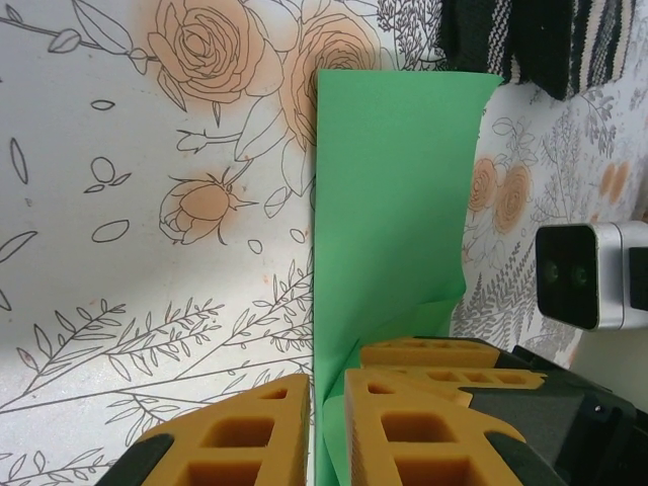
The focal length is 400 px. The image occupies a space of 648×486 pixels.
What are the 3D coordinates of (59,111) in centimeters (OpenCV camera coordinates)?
(-5.2, -2.6, 7.8)

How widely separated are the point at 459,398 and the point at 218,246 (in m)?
0.084

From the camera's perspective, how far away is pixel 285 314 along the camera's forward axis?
13.5 centimetres

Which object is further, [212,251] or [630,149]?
[630,149]

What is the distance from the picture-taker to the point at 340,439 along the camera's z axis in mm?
163

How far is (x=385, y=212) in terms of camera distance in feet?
0.484

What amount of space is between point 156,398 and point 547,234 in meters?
0.173

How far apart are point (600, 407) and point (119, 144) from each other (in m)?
0.159

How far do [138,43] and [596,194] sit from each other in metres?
0.362

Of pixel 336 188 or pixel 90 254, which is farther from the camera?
pixel 336 188

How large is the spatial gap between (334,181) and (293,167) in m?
0.016

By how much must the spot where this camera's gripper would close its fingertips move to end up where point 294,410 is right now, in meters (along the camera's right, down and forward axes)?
(-0.007, -0.005, -0.022)

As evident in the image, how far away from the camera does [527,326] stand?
0.308 m

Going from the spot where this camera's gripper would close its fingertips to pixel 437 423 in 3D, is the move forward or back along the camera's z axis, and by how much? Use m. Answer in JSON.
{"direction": "back", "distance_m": 0.023}

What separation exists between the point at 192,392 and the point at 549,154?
0.235 m

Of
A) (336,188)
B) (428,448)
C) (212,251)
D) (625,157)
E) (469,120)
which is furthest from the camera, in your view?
(625,157)

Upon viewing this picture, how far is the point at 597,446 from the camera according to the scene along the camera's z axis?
0.420 feet

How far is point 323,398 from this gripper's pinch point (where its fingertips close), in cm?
7.1

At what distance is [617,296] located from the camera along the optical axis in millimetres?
143

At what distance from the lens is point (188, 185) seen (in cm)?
10.0

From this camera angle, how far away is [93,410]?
3.97 inches

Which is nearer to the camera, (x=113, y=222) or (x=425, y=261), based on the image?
(x=113, y=222)

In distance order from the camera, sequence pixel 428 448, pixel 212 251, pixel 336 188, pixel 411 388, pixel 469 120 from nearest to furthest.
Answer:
1. pixel 428 448
2. pixel 411 388
3. pixel 212 251
4. pixel 336 188
5. pixel 469 120

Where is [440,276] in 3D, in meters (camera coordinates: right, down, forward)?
(0.056, 0.016, 0.185)

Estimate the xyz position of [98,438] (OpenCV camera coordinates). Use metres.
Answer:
(-0.058, 0.052, 0.104)

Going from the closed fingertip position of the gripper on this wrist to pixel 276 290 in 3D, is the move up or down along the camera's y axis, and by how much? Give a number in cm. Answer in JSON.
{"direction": "up", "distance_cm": 2.0}

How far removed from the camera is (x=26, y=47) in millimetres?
72
